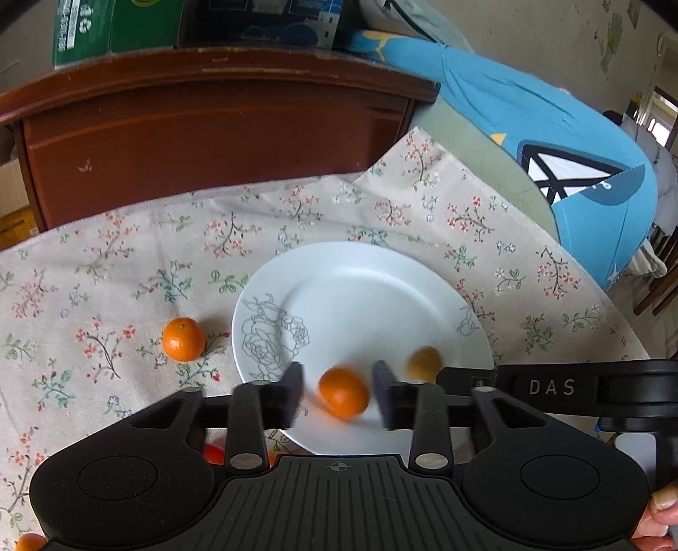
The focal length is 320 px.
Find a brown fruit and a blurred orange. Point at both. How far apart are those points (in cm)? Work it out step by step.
Brown fruit: pixel (423, 364), depth: about 21.4 cm
Blurred orange: pixel (343, 396), depth: about 17.9 cm
Difference in the image plane: about 5.8 cm
Depth difference = 21.4 - 17.9 = 3.5 cm
Straight-line distance = sqrt(difference in the image plane^2 + depth difference^2) = sqrt(5.8^2 + 3.5^2) = 6.8 cm
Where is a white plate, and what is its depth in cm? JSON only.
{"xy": [381, 288], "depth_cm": 28.0}
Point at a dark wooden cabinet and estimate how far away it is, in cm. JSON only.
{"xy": [212, 140], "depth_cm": 26.5}
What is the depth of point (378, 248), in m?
0.301
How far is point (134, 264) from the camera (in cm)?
23.3
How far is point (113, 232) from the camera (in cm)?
24.5
